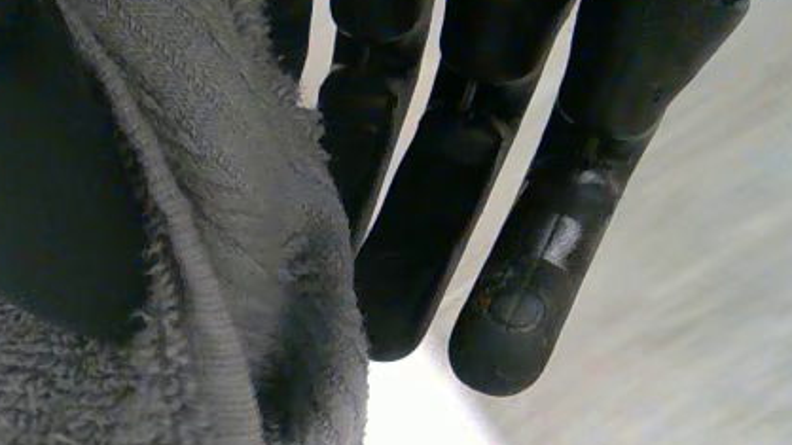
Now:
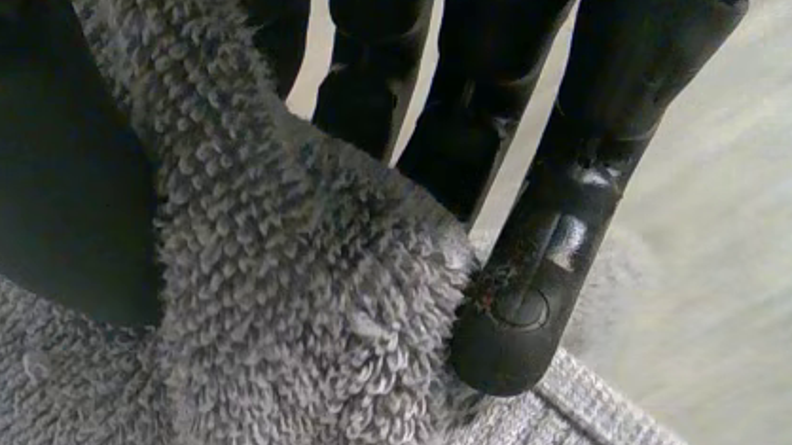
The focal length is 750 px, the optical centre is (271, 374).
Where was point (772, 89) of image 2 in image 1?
out of view
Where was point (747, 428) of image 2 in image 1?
out of view
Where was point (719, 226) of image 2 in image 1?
out of view
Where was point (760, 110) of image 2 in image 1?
out of view
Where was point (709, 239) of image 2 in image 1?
out of view
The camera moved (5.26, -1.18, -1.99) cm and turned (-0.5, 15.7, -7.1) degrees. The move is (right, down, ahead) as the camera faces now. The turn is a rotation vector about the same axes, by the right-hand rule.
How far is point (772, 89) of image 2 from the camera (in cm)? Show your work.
Same point in image 1: out of view, so can't triangulate
Estimated depth ≈ 55.7 cm
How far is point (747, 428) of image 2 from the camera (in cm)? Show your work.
Same point in image 1: out of view, so can't triangulate
Estimated depth ≈ 55.0 cm
